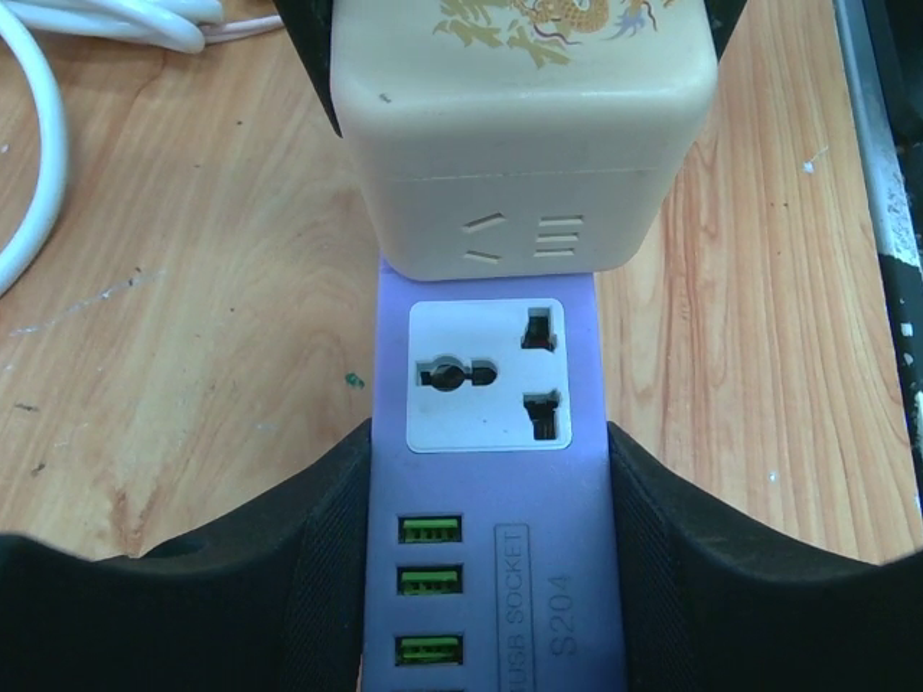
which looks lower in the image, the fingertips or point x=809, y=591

point x=809, y=591

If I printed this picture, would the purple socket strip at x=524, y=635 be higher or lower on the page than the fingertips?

lower

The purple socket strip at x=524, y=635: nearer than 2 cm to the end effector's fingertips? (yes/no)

no

